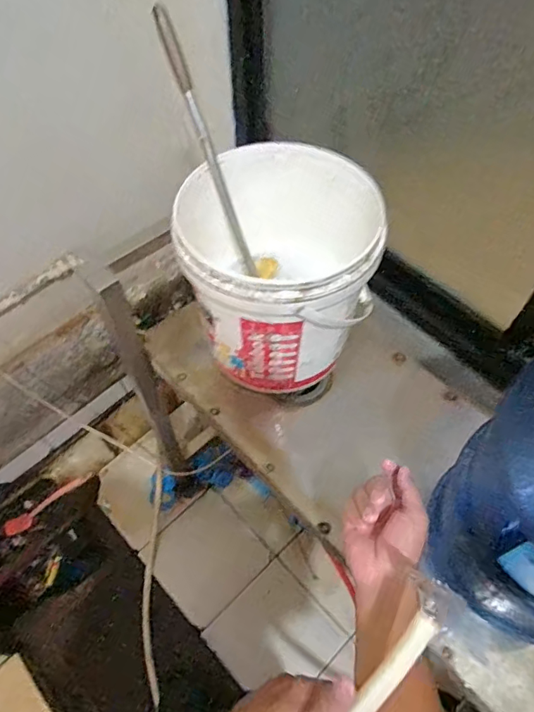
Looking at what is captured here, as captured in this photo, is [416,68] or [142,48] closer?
[416,68]

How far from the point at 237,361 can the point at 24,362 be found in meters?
0.734

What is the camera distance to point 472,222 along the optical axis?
0.782 m

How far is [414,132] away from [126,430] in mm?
1271

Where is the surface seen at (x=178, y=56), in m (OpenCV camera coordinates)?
(-0.129, -0.432, 0.718)

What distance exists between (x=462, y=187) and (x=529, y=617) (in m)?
0.626

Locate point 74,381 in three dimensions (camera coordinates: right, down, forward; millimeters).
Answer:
(-563, 78, 1410)

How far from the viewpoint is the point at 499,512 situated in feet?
2.075

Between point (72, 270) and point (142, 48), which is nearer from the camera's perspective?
point (142, 48)

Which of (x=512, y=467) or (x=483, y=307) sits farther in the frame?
(x=483, y=307)

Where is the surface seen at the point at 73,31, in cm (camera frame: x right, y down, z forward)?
(-36.6, -61.3, 94.4)

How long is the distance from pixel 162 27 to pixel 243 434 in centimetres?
62.4

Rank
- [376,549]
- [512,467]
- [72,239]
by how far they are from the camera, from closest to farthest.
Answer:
[376,549], [512,467], [72,239]

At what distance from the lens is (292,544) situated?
1346 mm

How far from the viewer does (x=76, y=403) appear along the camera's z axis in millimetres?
1488

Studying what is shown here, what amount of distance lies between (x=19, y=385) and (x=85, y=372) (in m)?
0.189

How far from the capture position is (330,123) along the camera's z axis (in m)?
0.871

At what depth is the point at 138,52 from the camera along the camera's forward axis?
1.044 metres

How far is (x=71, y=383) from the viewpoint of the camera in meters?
1.403

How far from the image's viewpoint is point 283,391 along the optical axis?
33.75 inches

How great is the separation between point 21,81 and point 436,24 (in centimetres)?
75.1

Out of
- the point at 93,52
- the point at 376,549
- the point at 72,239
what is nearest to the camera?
the point at 376,549

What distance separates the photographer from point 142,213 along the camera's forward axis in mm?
1296
